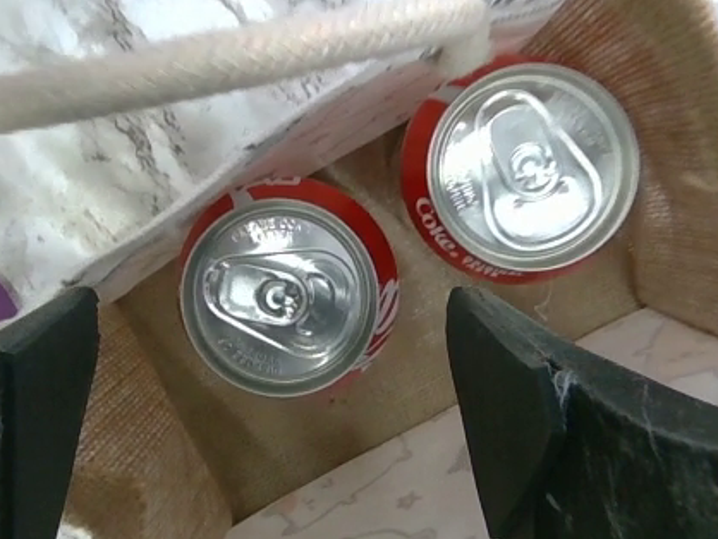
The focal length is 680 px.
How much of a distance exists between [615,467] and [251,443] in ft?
0.801

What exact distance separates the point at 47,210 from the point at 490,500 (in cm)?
24.6

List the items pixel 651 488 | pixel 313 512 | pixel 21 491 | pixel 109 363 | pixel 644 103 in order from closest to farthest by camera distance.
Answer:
pixel 651 488 < pixel 21 491 < pixel 644 103 < pixel 109 363 < pixel 313 512

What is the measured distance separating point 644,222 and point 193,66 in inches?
7.64

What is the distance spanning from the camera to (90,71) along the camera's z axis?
9.5 cm

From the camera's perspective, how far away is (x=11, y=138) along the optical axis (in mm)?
291

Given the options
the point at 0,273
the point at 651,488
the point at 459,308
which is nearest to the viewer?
the point at 651,488

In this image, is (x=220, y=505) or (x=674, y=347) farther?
(x=220, y=505)

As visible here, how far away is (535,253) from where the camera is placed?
182 mm

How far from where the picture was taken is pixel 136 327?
293mm

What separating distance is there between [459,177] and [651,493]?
11.9 centimetres

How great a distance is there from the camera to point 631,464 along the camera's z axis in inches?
2.91

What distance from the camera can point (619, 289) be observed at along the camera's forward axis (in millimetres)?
295

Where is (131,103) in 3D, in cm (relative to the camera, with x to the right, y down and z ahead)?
(-3.5, -2.5, 9.9)

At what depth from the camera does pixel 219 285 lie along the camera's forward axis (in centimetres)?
18.3

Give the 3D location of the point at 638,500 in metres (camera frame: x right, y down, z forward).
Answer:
(0.028, 0.023, 0.073)

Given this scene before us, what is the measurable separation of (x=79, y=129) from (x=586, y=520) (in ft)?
0.893

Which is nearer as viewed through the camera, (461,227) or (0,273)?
(461,227)

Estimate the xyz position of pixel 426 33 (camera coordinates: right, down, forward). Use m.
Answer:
(0.012, -0.041, 0.116)

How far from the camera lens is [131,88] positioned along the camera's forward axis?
0.317 feet

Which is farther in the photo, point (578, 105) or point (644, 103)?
point (644, 103)

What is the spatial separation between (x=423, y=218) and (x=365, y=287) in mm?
25

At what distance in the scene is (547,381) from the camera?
0.096m
